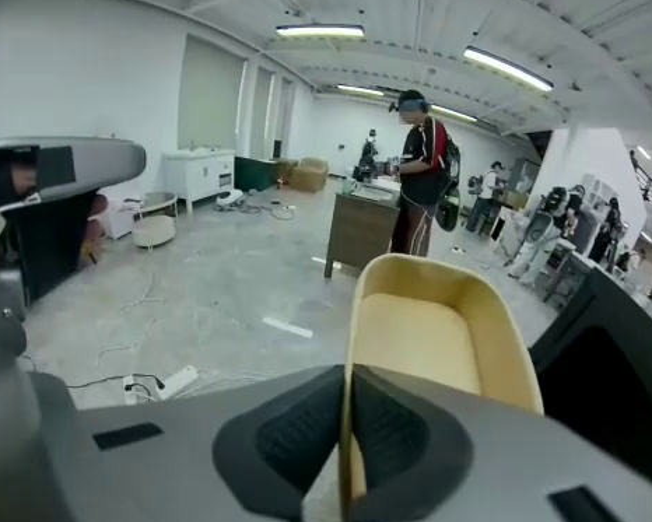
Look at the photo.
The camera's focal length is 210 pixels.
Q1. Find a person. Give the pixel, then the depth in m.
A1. [420, 179], 1.46 m

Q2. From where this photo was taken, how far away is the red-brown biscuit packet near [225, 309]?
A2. not in view

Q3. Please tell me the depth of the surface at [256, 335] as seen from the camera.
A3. around 1.28 m

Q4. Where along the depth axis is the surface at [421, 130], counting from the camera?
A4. around 1.35 m

